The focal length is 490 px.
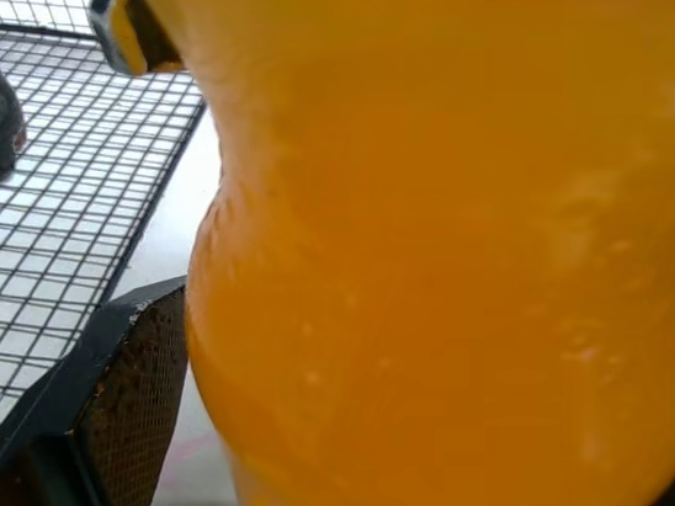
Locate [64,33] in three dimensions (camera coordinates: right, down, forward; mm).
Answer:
(-191, -154, 330)

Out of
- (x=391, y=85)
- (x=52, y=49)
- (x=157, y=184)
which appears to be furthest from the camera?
(x=52, y=49)

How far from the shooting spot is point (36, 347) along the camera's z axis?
171 millimetres

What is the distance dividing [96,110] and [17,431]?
26.5 cm

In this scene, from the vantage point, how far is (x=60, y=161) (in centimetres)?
24.4

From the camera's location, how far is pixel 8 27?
0.328 meters

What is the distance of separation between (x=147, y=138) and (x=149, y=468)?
0.229m

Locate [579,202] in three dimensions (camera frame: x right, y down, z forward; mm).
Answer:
(24, -5, 48)

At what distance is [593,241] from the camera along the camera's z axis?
0.164ft

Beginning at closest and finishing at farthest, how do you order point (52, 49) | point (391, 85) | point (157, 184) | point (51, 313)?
point (391, 85) < point (51, 313) < point (157, 184) < point (52, 49)

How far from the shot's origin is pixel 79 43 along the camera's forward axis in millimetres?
325

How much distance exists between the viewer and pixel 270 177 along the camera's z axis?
0.170 feet

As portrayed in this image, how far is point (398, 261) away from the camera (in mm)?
49

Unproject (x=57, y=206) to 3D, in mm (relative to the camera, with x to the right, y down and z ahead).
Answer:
(-131, -22, 222)

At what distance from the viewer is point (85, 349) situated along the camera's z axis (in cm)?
6.5

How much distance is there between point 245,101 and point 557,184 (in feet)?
0.108

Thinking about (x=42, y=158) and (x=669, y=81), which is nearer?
(x=669, y=81)

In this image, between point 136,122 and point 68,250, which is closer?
point 68,250

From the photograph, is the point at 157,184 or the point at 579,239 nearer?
the point at 579,239

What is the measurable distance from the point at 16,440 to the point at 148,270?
5.97 inches

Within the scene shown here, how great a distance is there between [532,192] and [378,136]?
1.6 cm

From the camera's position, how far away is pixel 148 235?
0.214 m
